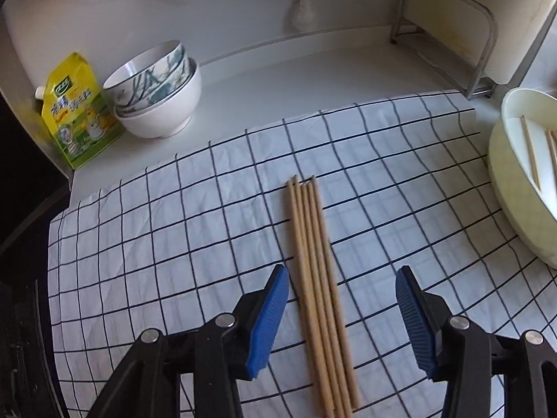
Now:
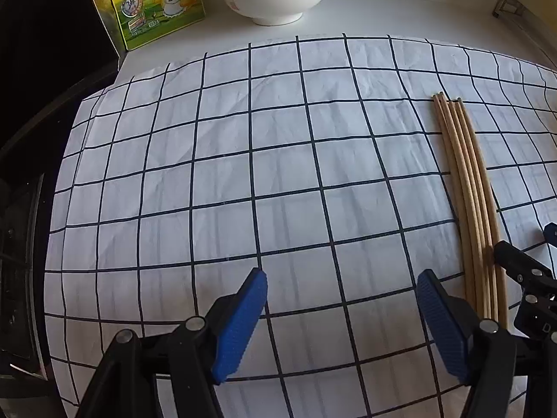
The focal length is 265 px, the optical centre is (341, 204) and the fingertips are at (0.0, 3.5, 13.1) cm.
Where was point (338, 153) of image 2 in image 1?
[205, 259]
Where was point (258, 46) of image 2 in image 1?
[151, 170]
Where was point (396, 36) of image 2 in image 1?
[253, 129]
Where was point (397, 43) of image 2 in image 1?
[253, 137]
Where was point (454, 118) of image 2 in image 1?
[302, 200]
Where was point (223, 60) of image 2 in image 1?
[131, 187]
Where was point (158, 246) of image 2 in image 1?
[116, 333]
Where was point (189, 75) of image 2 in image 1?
[112, 202]
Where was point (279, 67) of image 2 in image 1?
[166, 187]
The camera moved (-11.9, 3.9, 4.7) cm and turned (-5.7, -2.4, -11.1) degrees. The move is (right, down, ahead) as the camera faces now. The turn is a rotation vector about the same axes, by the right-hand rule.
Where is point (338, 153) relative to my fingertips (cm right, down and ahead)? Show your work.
Same point in image 1: (205, 259)
Lens distortion: too large to triangulate
Depth ≈ 17.8 cm
Right of the camera = (x - centre x) × depth / focal length = (338 - 341) × 17.8 / 265 = -0.2 cm
Down from the camera = (y - centre y) × depth / focal length = (153 - 204) × 17.8 / 265 = -3.4 cm
Offset = (right, down, depth) - fingertips = (-0.2, -3.4, 17.8) - (0.0, 3.5, 13.1) = (-0.2, -6.9, 4.7) cm
Is that point where the fingertips would close? no
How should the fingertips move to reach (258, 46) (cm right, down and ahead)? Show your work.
Same point in image 1: (151, 170)
Lens distortion: too large to triangulate
Depth ≈ 19.9 cm
Right of the camera ≈ -7.5 cm
Down from the camera ≈ -14.3 cm
Offset = (right, down, depth) - fingertips = (-7.5, -14.3, 19.9) - (0.0, 3.5, 13.1) = (-7.5, -17.8, 6.8) cm
Is that point where the fingertips would close? no
